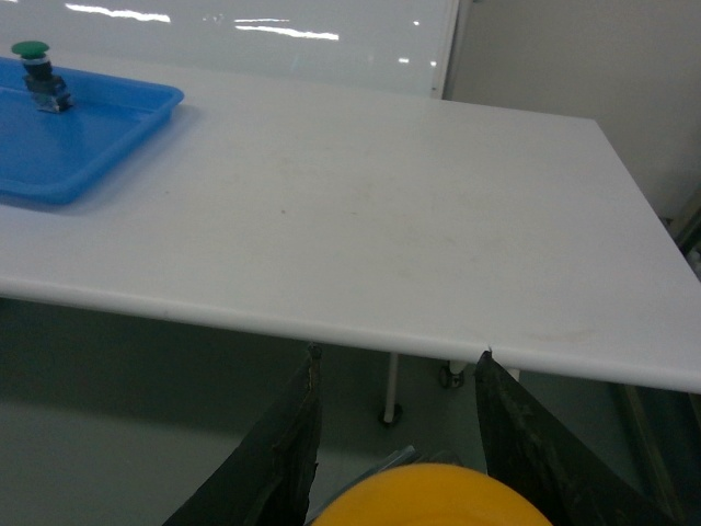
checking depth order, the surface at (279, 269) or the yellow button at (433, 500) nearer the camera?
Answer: yellow button at (433, 500)
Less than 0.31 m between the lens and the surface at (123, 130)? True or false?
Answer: false
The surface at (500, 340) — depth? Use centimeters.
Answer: 36.2
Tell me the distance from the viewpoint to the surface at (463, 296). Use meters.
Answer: 0.393
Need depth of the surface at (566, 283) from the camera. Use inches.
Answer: 16.5
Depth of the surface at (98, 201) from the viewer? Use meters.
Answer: 0.441
